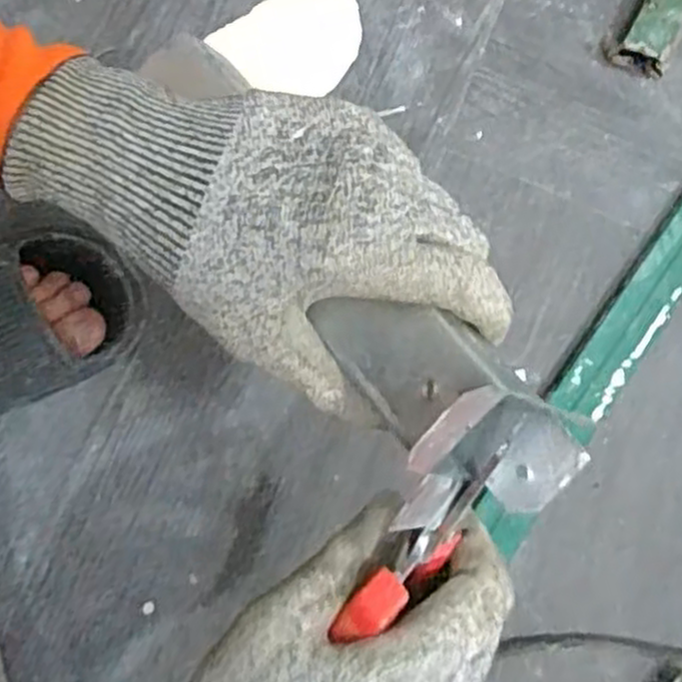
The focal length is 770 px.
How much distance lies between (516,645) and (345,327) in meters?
0.395

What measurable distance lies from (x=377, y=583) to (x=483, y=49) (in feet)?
1.482

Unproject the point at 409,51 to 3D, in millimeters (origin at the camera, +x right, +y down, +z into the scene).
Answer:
(56, -239, 595)

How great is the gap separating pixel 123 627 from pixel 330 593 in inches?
13.37

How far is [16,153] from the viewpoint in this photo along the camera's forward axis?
10.67 inches

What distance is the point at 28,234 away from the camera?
0.552m

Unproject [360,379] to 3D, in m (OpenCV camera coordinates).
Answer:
(0.006, 0.009, 0.275)

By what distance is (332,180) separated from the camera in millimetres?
255

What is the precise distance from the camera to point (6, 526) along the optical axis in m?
0.590

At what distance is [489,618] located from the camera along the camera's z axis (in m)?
0.309

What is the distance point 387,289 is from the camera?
25.5cm

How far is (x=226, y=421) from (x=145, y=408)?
0.197ft

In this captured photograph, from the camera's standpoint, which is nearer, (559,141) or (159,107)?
(159,107)

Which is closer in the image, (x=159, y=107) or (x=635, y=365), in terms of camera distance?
(x=159, y=107)

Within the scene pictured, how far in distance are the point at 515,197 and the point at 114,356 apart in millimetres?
325

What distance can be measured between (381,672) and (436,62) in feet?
1.507

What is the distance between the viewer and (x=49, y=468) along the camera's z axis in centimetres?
58.9

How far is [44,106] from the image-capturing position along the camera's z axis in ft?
0.896

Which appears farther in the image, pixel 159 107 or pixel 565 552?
pixel 565 552

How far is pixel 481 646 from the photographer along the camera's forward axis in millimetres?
308

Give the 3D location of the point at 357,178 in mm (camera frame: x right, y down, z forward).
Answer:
(5, -57, 256)
